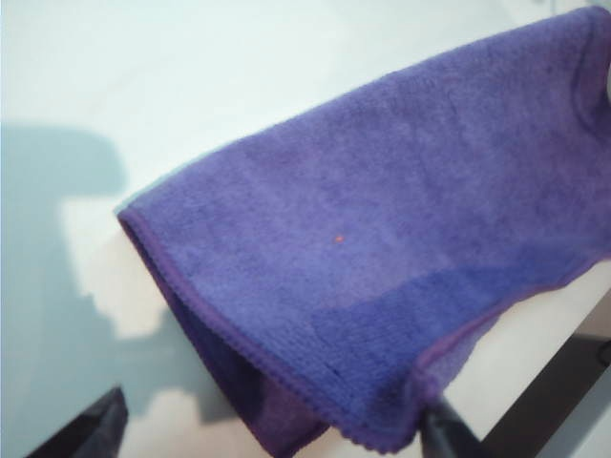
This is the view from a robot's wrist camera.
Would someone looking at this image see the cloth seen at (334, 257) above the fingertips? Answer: Yes.
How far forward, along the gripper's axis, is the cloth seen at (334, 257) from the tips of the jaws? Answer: 0.111m.
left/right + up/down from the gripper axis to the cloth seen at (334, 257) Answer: Right: 0.018m, down: 0.033m.
